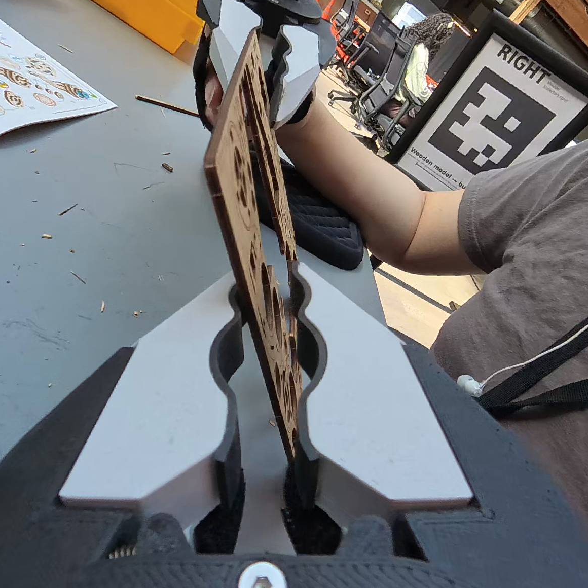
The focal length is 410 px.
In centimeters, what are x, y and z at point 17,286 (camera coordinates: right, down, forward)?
(-13.2, -0.4, 18.8)

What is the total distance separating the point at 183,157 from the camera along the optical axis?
14.40 inches

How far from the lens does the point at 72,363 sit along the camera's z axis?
17.9 cm

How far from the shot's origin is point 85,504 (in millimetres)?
61

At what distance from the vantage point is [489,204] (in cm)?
43.4

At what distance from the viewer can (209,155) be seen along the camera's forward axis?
9.3cm

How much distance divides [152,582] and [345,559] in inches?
0.98

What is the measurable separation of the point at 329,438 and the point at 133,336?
0.163 m

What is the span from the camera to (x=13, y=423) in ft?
0.492

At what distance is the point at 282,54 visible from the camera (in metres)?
0.256

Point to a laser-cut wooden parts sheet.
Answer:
[251, 218]

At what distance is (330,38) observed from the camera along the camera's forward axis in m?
0.283

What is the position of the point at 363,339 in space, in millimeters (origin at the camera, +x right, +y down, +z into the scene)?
(16, 11, 98)

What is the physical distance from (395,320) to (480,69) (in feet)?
4.850

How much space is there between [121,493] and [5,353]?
0.138 meters
